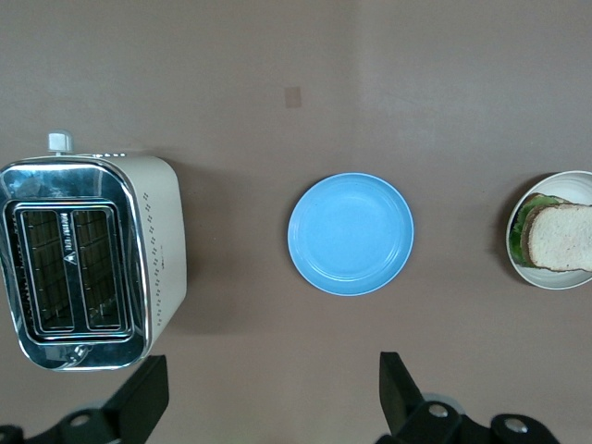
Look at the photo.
viewer distance to pixel <513, 218> ... 57 cm
viewer distance to pixel <365, 240> ... 58 cm
viewer distance to pixel <178, 90> ... 52 cm
viewer distance to pixel <289, 400> ... 64 cm
viewer distance to pixel <455, 204> ... 58 cm
viewer distance to pixel <502, 267> ... 61 cm
pixel <353, 61> depth estimate ... 53 cm
